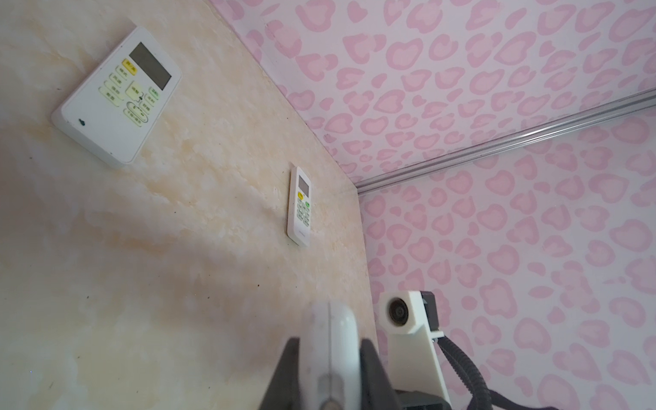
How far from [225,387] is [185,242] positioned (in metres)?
0.14

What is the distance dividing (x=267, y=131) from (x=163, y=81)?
0.21 metres

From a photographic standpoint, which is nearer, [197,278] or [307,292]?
[197,278]

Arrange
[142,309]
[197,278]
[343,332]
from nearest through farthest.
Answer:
[343,332]
[142,309]
[197,278]

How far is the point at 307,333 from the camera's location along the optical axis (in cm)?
7.9

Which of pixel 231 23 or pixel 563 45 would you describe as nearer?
pixel 231 23

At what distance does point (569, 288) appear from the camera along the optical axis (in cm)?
68.3

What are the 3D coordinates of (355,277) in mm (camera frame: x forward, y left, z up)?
(713, -66, -166)

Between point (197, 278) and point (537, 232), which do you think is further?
point (537, 232)

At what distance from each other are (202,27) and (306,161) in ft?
0.95

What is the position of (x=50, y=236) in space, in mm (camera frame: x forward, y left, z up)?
(184, 177, -19)

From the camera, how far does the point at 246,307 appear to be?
1.101 feet

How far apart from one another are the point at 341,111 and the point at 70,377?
0.61 meters

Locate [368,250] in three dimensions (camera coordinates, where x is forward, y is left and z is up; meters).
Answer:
(0.914, -0.125, -0.132)

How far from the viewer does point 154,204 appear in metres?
0.26

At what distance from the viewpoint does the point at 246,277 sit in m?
0.35

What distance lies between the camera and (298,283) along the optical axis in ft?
1.50

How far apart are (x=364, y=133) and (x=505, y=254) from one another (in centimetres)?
47.3

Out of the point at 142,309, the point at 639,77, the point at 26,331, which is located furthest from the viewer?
the point at 639,77

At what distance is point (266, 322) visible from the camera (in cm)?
36.4

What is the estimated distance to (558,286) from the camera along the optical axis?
693mm

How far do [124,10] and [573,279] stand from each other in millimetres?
942

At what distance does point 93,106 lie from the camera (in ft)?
0.69
